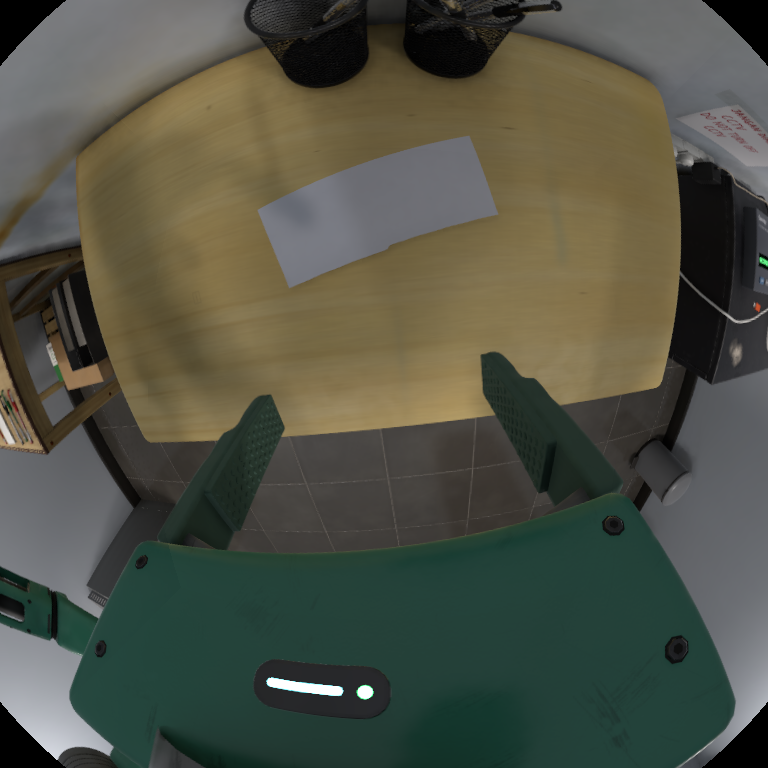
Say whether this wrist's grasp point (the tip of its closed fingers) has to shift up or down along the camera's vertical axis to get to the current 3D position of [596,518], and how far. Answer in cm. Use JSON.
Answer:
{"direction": "down", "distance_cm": 1.7}

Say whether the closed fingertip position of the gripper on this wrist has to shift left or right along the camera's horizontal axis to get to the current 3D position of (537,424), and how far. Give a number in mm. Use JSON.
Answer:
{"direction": "right", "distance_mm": 51}

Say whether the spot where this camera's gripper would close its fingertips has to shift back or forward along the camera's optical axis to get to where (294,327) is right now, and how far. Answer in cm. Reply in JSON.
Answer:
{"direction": "forward", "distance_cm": 13.4}

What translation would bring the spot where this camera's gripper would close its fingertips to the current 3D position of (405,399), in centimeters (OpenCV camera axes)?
(2.6, 1.1, 16.9)

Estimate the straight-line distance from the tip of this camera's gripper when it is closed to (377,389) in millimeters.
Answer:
164

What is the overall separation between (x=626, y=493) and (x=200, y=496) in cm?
239.7

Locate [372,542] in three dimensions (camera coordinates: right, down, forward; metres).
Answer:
(-0.068, 0.934, 1.603)

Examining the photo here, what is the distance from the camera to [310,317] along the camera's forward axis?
10.85 inches

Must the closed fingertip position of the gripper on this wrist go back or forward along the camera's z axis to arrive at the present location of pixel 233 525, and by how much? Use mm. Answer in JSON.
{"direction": "back", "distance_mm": 55}

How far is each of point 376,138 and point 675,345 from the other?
2.843 ft

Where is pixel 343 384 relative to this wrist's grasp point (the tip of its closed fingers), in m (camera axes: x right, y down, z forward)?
(-0.038, -0.005, 0.161)

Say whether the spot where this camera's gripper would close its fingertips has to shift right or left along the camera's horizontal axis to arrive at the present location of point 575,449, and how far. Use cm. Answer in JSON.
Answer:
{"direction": "right", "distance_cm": 5.5}

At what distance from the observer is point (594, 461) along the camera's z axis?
62 mm

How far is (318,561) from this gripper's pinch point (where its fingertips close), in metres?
0.10

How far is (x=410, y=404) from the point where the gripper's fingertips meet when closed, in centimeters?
17.6

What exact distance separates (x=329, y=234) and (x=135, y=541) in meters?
2.06

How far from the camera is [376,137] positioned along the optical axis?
20.1 cm

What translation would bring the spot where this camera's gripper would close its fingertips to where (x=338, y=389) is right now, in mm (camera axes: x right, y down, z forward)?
(-43, 1, 164)

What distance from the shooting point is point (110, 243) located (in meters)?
0.22

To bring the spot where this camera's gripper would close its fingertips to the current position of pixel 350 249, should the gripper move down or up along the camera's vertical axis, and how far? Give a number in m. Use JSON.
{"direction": "up", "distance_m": 0.124}
